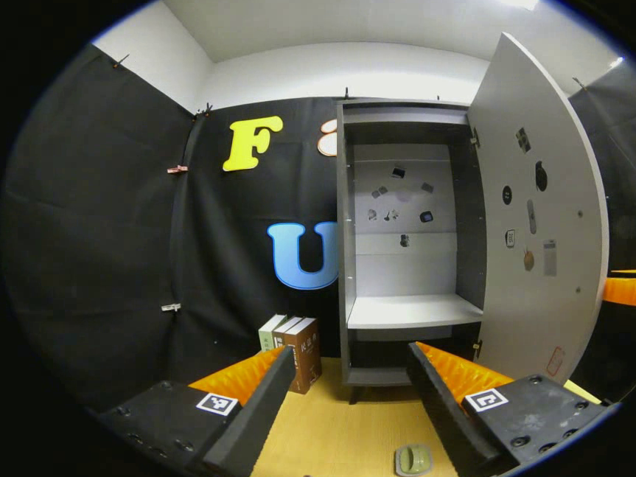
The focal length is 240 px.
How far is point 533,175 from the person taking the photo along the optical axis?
0.242 m

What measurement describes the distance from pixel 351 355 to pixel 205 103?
5.576 ft

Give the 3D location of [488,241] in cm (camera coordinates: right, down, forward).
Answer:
(38.8, 0.9, 43.6)

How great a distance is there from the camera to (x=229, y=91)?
114.4 cm

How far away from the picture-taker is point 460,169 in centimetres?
61.3

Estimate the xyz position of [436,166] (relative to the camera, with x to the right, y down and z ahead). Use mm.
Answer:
(424, -301, 741)

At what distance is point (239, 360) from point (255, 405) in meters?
1.088

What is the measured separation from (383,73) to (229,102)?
3.098 feet

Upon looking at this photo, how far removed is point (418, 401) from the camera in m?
0.477

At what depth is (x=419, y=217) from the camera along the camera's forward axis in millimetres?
753

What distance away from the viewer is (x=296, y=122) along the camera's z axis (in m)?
1.011

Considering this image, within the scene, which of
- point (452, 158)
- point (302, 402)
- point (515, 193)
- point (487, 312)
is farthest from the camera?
point (452, 158)

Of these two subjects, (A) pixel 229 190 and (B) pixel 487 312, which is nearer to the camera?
(B) pixel 487 312

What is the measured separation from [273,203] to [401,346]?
794 mm

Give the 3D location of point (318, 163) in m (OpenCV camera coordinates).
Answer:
(-0.002, -0.370, 0.979)

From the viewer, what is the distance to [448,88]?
0.981 m

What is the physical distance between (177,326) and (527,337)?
4.332 ft

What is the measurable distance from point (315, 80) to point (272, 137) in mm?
514

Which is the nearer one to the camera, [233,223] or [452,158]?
[452,158]

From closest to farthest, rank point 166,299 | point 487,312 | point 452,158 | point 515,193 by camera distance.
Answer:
1. point 515,193
2. point 487,312
3. point 452,158
4. point 166,299

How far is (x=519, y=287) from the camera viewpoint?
0.979ft

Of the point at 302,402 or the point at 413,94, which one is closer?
the point at 302,402

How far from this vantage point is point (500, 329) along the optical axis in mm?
346
